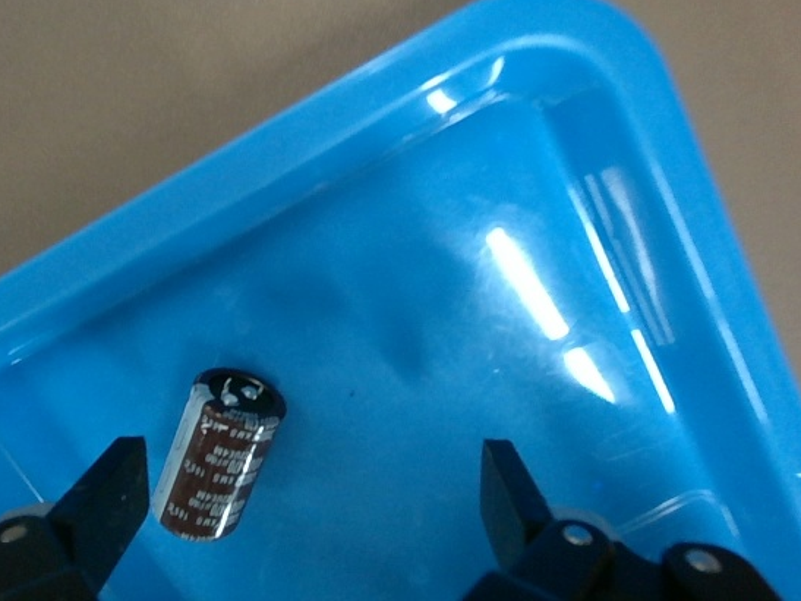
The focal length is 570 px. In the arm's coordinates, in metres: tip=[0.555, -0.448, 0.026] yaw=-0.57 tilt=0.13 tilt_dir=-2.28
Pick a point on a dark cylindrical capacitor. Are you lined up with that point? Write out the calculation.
Dark cylindrical capacitor: pixel (233, 414)
Where the gripper would land: (321, 419)
Offset right in the image ~ -0.023 m
Offset up in the image ~ 0.016 m
Image right, in the arm's axes = (cos(yaw), sin(yaw)) = (cos(-0.57), sin(-0.57)) = (0.842, -0.540)
Image up, in the arm's axes = (-sin(yaw), cos(yaw)) = (0.540, 0.842)
Move = offset right * image right + offset up * image up = -0.023 * (0.842, -0.540) + 0.016 * (0.540, 0.842) = (-0.011, 0.026) m
New position = tip + move = (0.555, -0.448) + (-0.011, 0.026) = (0.544, -0.422) m
Distance to move = sqrt((-0.011)**2 + 0.026**2) = 0.028 m
Lined up (within 0.02 m)? 0.028 >= 0.02, so no
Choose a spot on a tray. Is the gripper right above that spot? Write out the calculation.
Tray: pixel (473, 245)
Where the gripper would land: (321, 419)
Offset right in the image ~ 0.050 m
Offset up in the image ~ 0.059 m
Image right, in the arm's axes = (cos(yaw), sin(yaw)) = (cos(-0.57), sin(-0.57)) = (0.842, -0.540)
Image up, in the arm's axes = (-sin(yaw), cos(yaw)) = (0.540, 0.842)
Move = offset right * image right + offset up * image up = 0.050 * (0.842, -0.540) + 0.059 * (0.540, 0.842) = (0.074, 0.023) m
New position = tip + move = (0.555, -0.448) + (0.074, 0.023) = (0.629, -0.425) m
Distance to move = sqrt(0.074**2 + 0.023**2) = 0.077 m
Lined up (within 0.02 m)? 0.077 >= 0.02, so no
